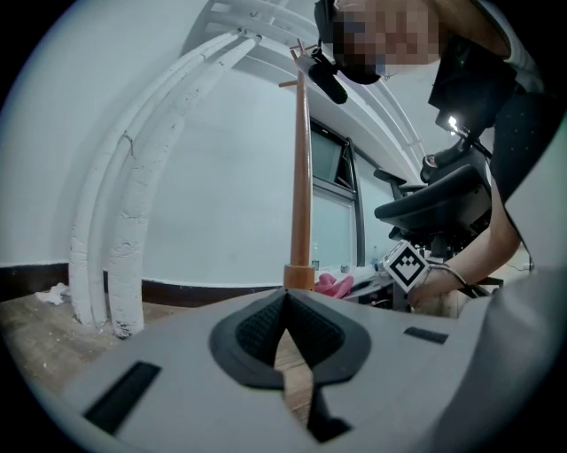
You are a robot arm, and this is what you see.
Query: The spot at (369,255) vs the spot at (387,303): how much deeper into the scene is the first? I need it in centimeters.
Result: 124.9
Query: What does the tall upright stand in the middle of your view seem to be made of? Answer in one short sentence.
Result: It seems to be made of brown wood.
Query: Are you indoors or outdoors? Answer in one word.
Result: Indoors
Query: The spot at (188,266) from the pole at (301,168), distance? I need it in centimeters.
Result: 51.0
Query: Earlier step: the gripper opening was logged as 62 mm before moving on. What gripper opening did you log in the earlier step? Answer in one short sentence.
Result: The gripper opening I logged was 62 mm.
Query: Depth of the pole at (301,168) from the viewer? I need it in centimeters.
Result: 23.5
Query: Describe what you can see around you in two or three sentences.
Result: My dark gripper fingers are at the bottom of the view, with a tall brown stand rising behind them against a pale wall. White pipes run up the wall on the left, and there is a window behind the stand. On the right, a person leans in near a black chair, with a black-and-white square marker close to their hand.
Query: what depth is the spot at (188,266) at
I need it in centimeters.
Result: 43.4
